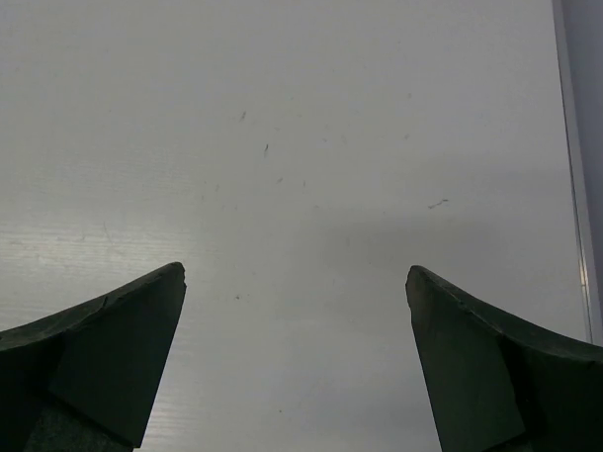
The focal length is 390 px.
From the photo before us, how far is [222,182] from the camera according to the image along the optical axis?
31.7 centimetres

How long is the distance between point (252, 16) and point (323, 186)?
173mm

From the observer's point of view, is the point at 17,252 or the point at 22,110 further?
the point at 22,110

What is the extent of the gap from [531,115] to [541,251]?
0.124 metres

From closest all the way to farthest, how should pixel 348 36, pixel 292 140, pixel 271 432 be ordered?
1. pixel 271 432
2. pixel 292 140
3. pixel 348 36

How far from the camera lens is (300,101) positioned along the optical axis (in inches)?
13.22

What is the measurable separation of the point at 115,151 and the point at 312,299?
7.86 inches

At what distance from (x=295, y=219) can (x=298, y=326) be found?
8.4cm

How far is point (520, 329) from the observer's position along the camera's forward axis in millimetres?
85

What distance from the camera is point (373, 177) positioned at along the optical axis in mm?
324

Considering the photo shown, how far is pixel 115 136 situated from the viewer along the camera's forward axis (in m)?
0.321

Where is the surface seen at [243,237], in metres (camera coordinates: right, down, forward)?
(-0.045, 0.009, 0.308)

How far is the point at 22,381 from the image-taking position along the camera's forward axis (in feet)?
0.222

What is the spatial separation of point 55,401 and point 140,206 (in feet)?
0.825

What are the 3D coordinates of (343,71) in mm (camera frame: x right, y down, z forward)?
(37, -137, 344)

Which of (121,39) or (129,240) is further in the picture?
(121,39)

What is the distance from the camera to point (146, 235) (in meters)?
0.305

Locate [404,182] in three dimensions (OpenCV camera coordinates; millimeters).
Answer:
(86, -36, 324)

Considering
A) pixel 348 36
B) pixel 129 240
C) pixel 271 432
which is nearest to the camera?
pixel 271 432

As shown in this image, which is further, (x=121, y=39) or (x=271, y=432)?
(x=121, y=39)

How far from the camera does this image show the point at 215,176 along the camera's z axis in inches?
12.51

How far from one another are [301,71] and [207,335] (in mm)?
234

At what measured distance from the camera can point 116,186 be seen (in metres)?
0.312
